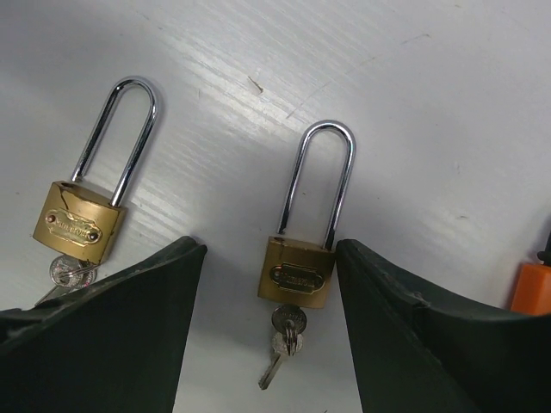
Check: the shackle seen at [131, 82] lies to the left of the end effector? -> Yes
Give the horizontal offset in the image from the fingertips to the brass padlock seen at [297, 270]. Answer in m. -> 0.013 right
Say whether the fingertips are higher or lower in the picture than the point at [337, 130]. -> Lower
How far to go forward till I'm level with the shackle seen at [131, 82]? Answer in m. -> 0.047
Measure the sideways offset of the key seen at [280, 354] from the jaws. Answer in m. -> 0.006 right
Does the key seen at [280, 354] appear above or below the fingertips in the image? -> Below
